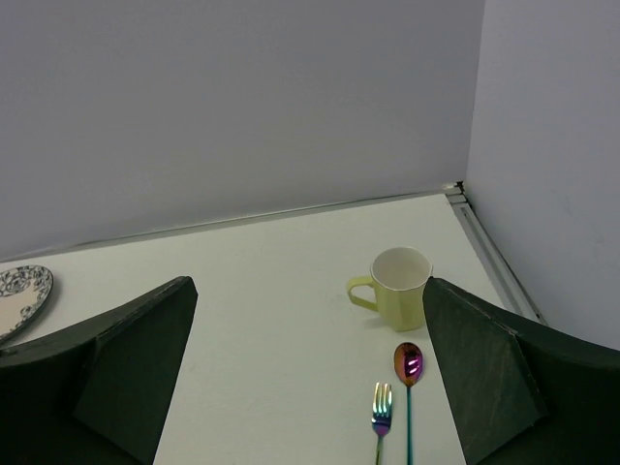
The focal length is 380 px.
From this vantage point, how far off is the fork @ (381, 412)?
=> 18.8 in
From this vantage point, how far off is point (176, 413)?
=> 20.7 in
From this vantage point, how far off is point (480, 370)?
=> 3.8 in
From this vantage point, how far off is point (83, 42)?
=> 24.1 in
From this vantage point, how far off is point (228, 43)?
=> 24.6 in
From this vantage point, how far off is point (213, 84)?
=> 26.3 in
